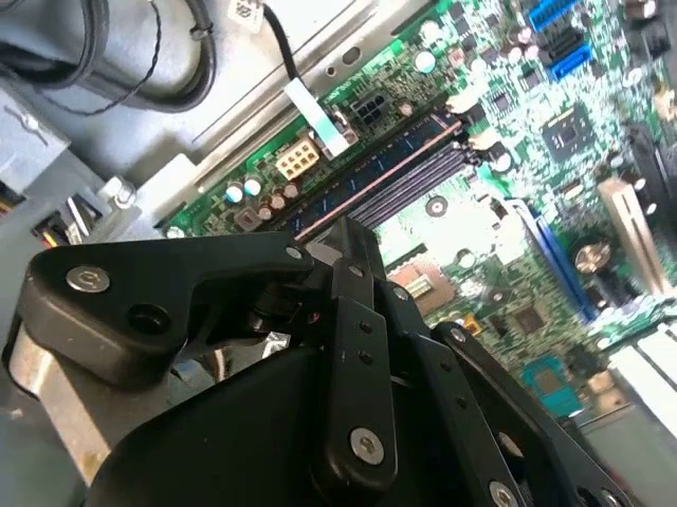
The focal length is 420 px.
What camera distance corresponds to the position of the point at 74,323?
0.203 feet

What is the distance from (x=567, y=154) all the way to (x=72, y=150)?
0.819 ft

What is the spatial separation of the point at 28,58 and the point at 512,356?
1.005 ft

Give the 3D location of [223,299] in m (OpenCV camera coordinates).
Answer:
(-0.028, 0.011, 0.101)

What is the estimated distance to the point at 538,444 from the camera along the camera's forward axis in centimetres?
8.7

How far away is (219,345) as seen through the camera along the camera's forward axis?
0.323 feet

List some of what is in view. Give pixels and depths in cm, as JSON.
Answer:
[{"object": "ram", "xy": [391, 169], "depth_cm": 17.5}]

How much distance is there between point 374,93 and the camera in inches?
7.48

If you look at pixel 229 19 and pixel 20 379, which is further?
pixel 229 19

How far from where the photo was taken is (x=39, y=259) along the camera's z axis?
67mm

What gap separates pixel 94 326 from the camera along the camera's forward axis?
6.2 cm

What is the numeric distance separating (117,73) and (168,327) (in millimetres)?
173

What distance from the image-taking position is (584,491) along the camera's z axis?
0.078 meters

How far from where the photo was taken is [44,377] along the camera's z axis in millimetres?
66

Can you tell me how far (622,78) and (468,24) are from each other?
7.9cm

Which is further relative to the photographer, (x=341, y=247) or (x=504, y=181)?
(x=504, y=181)

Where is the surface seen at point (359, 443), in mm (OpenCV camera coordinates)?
(3, 28, 62)

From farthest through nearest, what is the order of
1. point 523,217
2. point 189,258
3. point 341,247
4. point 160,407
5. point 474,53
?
1. point 523,217
2. point 474,53
3. point 341,247
4. point 189,258
5. point 160,407
